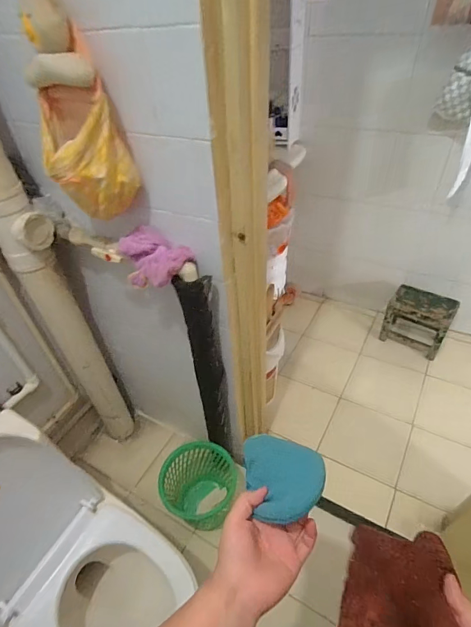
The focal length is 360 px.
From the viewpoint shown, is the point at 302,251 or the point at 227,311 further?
the point at 302,251

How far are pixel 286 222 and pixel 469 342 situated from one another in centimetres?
114.0

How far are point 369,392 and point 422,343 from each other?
370 mm

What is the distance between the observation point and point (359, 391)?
1.653m

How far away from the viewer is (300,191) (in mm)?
1884

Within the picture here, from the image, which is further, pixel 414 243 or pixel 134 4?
pixel 414 243

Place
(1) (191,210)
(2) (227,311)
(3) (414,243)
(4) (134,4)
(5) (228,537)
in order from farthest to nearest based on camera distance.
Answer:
1. (3) (414,243)
2. (2) (227,311)
3. (1) (191,210)
4. (4) (134,4)
5. (5) (228,537)

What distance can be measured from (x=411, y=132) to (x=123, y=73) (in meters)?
1.286

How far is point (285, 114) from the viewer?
156.2 centimetres

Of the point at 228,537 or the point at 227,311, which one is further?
the point at 227,311

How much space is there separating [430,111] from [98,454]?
6.060 ft

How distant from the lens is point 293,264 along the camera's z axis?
2135mm

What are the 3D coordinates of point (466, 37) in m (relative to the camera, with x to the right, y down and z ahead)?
(0.745, -0.887, 1.264)

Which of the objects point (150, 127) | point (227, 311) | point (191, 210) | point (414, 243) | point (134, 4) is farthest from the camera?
point (414, 243)

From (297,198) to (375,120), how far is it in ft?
1.554

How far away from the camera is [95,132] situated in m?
0.648

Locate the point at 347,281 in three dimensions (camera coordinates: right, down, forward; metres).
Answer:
(0.629, -0.169, 2.061)

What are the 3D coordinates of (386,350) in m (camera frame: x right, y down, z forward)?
(0.747, 0.192, 1.797)

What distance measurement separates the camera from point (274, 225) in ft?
4.755

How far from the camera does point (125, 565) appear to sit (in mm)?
1003

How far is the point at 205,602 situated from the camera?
32.2 cm

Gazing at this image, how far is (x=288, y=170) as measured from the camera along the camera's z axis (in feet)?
5.010

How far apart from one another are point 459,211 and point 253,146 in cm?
124.4
